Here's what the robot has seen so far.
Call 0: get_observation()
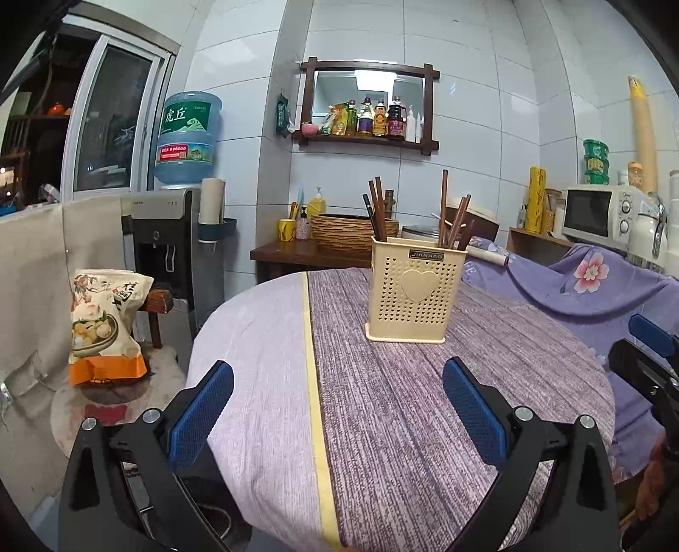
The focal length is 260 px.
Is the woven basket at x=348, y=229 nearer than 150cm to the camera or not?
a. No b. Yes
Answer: b
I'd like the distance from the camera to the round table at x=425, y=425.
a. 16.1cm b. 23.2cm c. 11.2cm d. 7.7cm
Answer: b
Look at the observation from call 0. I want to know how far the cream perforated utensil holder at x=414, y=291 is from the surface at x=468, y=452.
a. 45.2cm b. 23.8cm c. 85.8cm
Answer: b
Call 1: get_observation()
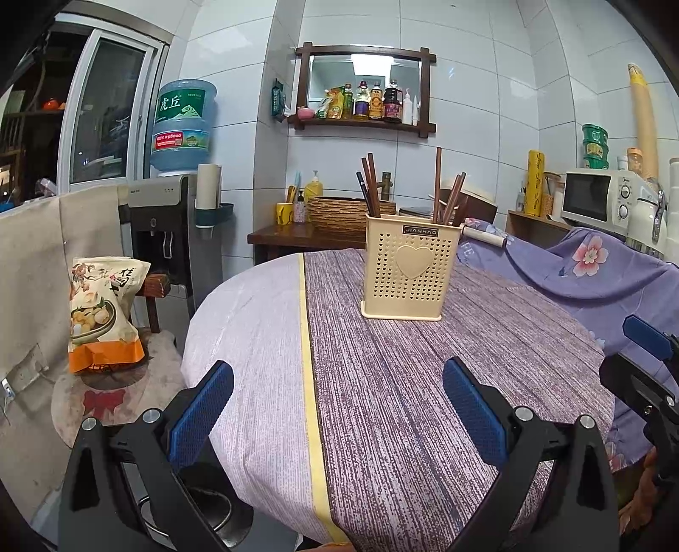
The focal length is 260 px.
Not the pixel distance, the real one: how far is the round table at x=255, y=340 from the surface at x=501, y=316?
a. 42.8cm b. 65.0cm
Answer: a
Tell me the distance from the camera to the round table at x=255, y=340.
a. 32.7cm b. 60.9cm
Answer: a
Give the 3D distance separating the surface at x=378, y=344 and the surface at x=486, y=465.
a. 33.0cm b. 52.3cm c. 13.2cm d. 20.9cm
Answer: d
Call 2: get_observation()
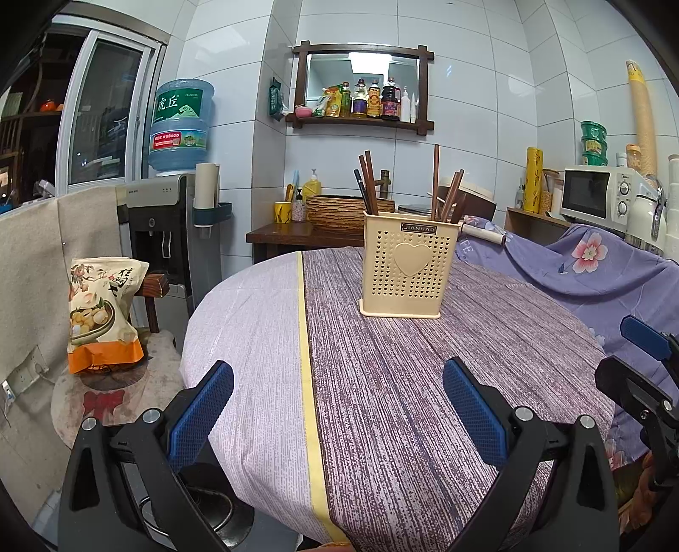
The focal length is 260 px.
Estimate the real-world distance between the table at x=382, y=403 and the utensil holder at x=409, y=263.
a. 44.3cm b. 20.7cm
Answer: b
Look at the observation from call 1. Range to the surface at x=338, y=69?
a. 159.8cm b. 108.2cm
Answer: b
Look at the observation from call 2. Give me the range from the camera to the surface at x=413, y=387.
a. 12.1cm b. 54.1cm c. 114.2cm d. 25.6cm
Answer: d
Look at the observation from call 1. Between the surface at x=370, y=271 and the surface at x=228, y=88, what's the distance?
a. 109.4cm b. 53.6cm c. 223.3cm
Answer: a
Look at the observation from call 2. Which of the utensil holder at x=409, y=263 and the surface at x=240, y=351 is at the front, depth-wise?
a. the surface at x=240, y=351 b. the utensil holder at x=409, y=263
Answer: a
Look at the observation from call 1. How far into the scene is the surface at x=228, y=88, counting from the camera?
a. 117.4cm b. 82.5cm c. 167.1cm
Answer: b
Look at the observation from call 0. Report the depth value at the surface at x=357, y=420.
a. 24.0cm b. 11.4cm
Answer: a
